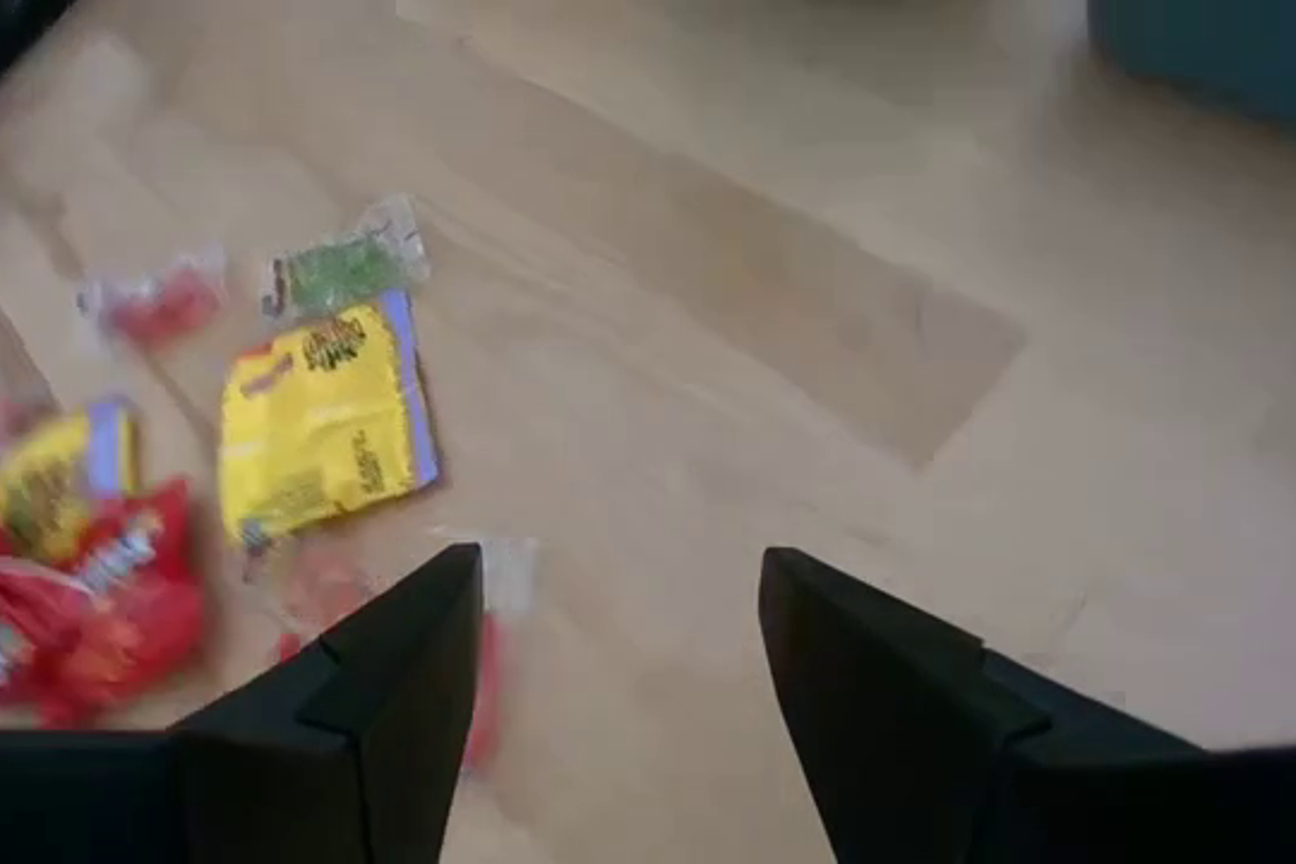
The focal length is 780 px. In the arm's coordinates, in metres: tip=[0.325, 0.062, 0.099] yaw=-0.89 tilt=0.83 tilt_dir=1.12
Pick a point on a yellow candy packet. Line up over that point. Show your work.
Yellow candy packet: at (327, 452)
Where the gripper would land: (766, 648)
Offset right in the picture ≈ -0.134 m
Offset up in the picture ≈ 0.068 m
Picture right, in the arm's axes = (cos(yaw), sin(yaw)) = (cos(-0.89), sin(-0.89)) = (0.629, -0.777)
Picture up, in the arm's axes = (-sin(yaw), cos(yaw)) = (0.777, 0.629)
Move = offset right · picture right + offset up · picture up = -0.134 · (0.629, -0.777) + 0.068 · (0.777, 0.629) = (-0.031, 0.147) m
Target = tip + move = (0.325, 0.062) + (-0.031, 0.147) = (0.294, 0.209) m
Length of the move = √((-0.031)² + 0.147²) = 0.150 m
Lined up before moving (within 0.02 m)? 0.150 ≥ 0.02, so no
